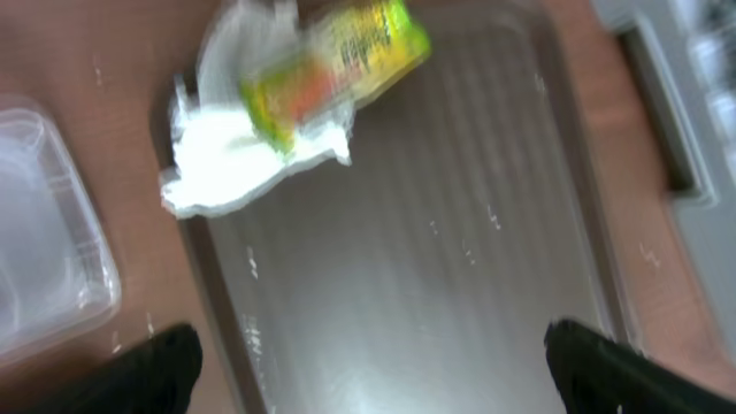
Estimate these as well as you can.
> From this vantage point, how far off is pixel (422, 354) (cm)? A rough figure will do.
around 28 cm
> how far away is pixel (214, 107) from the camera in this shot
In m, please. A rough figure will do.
around 0.23 m
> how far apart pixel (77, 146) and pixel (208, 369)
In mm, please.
around 176 mm
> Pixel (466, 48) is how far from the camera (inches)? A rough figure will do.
around 11 in
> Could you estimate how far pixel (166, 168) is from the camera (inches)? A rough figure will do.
around 10 in
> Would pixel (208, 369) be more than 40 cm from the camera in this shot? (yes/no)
no
